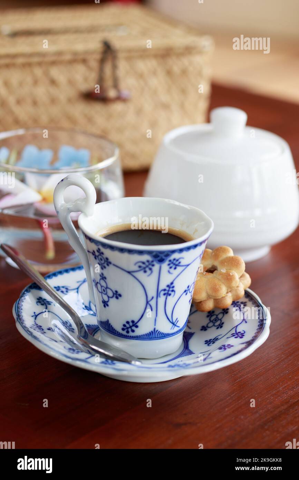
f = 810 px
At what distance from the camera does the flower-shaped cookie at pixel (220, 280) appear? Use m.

0.463 metres.

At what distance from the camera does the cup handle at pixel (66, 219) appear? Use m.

0.450 metres.

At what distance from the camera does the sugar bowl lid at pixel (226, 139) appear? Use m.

0.565 metres.

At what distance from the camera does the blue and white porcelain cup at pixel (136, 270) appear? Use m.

0.417 metres.

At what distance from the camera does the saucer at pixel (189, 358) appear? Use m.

0.436 metres.

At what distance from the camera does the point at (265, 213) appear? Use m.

0.559 metres.

